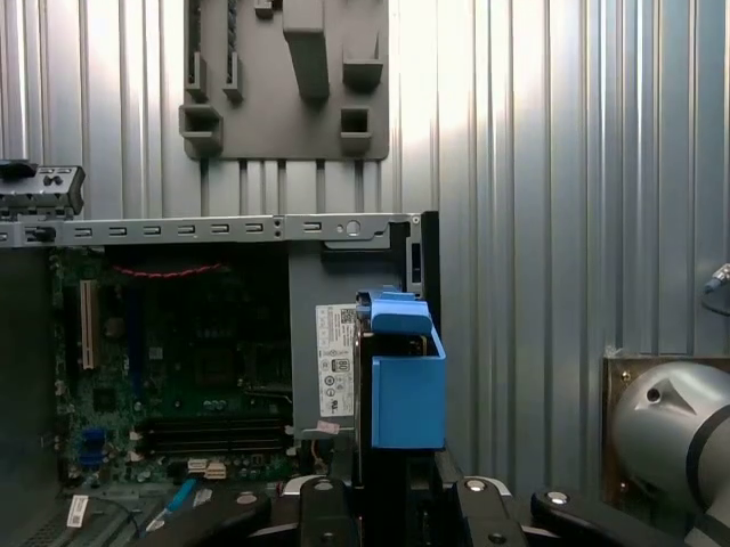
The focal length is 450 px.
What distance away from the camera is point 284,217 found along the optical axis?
294 millimetres

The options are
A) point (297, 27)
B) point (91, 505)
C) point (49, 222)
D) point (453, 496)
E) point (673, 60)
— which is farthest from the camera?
point (673, 60)

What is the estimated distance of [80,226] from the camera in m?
0.288

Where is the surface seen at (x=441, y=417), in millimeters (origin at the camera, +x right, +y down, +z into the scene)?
(21, 37, 121)

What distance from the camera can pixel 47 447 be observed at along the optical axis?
43.1 centimetres

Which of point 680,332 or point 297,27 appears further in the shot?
point 680,332

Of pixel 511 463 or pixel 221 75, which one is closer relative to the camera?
pixel 221 75

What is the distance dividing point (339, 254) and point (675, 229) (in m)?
0.396

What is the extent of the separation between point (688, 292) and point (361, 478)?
50.6cm

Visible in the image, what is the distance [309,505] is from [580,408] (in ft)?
1.520

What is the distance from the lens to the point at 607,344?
482mm

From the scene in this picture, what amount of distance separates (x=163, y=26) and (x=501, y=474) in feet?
1.930

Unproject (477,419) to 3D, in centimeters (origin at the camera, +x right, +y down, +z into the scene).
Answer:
(11.9, 15.0, 47.9)

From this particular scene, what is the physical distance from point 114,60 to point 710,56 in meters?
0.629

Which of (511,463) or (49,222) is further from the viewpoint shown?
(511,463)

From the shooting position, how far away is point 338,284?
1.019 feet

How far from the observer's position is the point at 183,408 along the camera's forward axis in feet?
1.470

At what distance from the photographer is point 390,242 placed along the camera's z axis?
30.4 cm

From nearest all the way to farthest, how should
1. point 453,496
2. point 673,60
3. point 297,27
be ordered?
1. point 453,496
2. point 297,27
3. point 673,60

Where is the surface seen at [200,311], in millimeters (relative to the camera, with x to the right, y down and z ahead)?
(-163, 32, 446)

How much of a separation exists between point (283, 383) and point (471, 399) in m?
0.198

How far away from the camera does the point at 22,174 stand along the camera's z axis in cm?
32.8

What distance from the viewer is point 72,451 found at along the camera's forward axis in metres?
0.444
